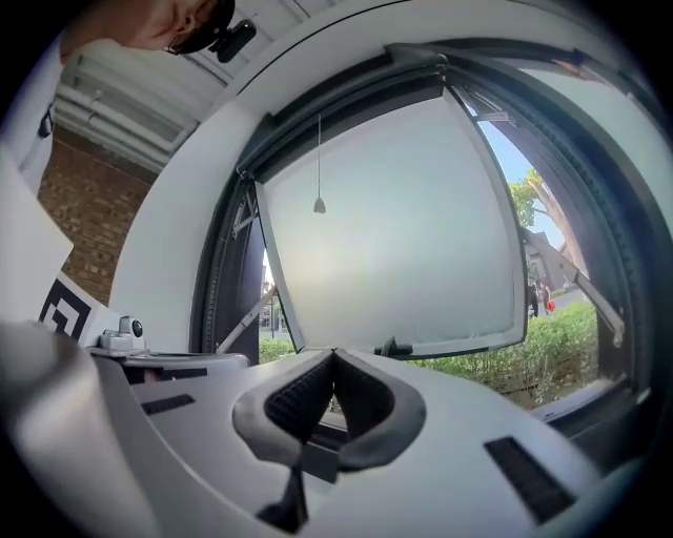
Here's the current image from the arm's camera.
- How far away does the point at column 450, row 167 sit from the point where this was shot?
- 13.1 inches
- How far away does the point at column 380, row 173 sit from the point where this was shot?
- 16.7 inches
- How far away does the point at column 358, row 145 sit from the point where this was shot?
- 17.3 inches
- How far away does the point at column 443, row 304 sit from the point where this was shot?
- 15.0 inches
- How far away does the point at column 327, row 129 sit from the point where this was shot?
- 16.8 inches
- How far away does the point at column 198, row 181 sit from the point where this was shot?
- 17.6 inches
